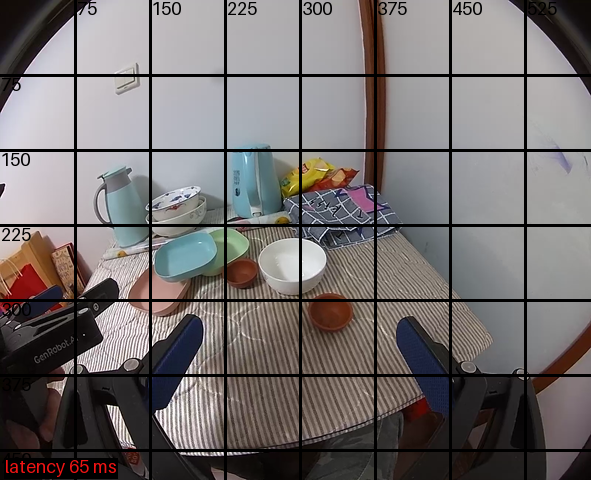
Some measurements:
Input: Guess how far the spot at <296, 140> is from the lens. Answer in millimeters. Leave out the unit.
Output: 694
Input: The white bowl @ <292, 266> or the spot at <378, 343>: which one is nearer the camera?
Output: spot at <378, 343>
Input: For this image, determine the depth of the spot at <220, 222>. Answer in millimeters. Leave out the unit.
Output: 647
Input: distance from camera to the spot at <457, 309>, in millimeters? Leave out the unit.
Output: 362
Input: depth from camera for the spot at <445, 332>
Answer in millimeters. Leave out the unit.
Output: 326
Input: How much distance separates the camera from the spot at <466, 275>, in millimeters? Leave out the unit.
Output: 471
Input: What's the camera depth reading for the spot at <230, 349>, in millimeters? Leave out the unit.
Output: 327
